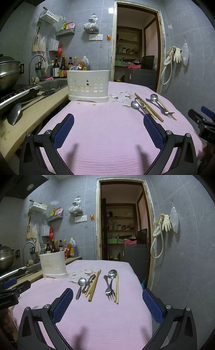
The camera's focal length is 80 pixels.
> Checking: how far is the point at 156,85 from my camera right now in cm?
About 110.7 cm.
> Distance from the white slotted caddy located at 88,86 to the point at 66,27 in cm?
About 102.5 cm.
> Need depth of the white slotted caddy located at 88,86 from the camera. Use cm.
About 31.9 cm.
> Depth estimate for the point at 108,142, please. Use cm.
About 14.7 cm.
